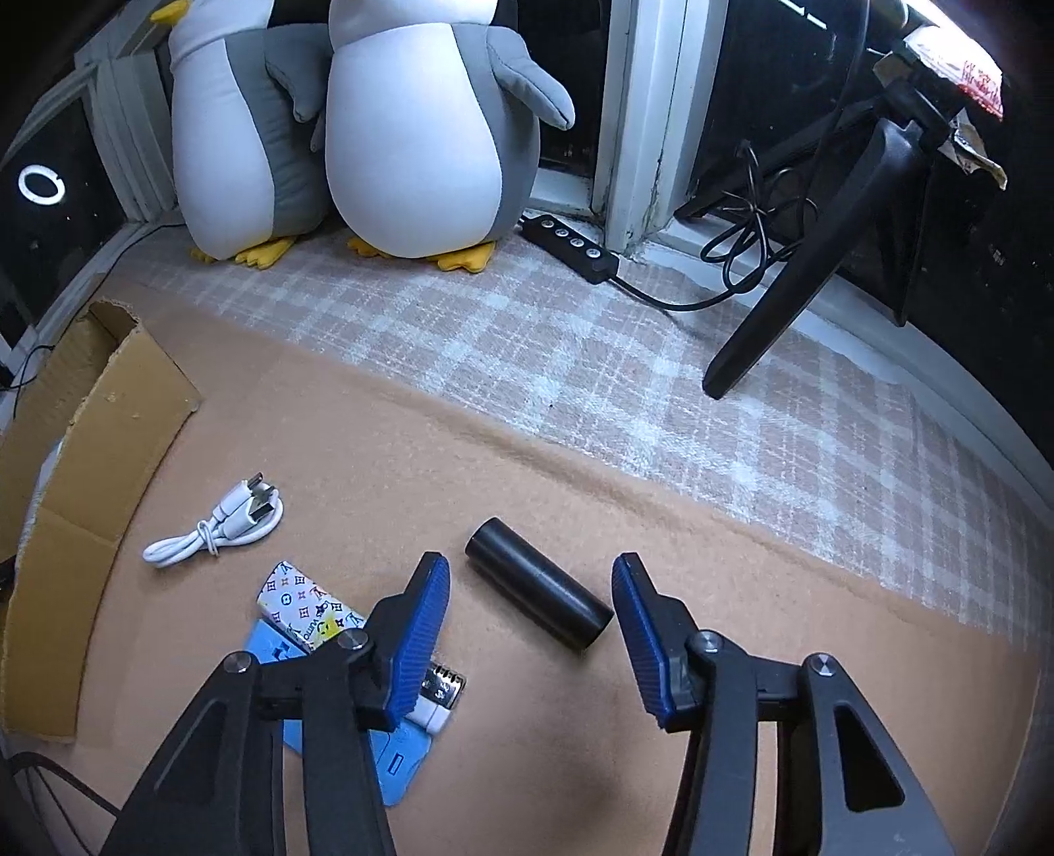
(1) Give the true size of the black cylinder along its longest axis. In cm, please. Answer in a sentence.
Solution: Physically, the black cylinder is about 5.1 centimeters in length.
